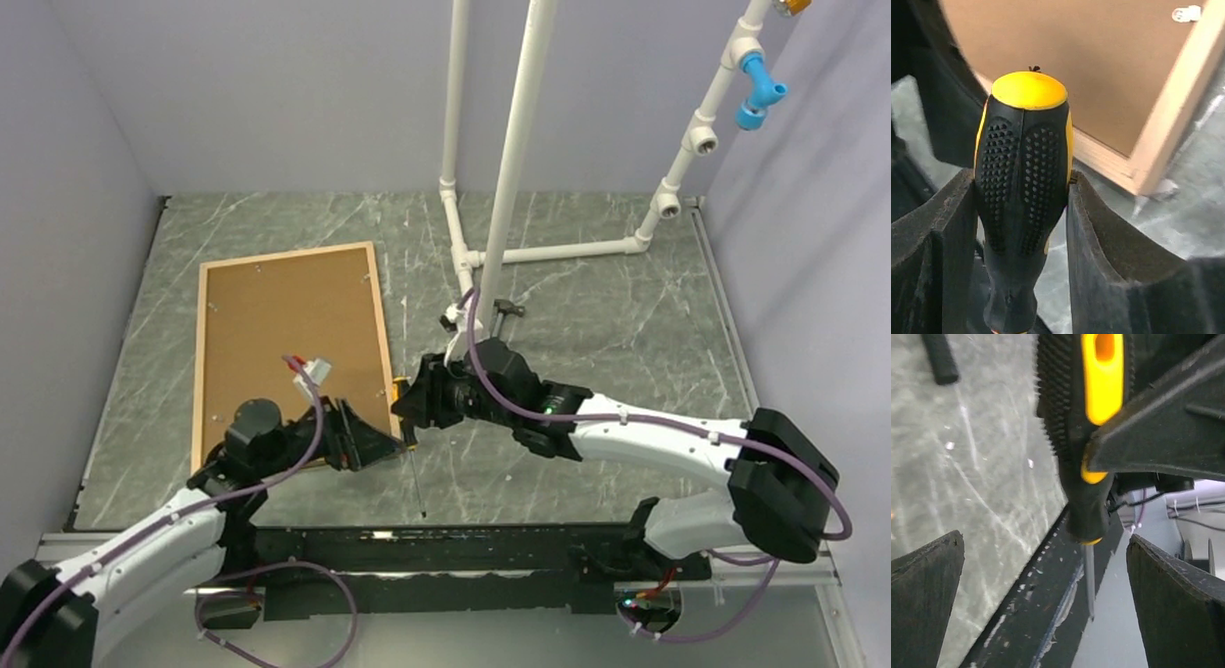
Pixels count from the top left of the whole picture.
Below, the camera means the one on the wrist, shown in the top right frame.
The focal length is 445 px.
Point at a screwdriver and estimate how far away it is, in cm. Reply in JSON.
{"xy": [1023, 167], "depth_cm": 12.3}
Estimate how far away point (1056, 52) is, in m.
0.315
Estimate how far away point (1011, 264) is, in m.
0.141
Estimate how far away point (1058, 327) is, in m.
0.298
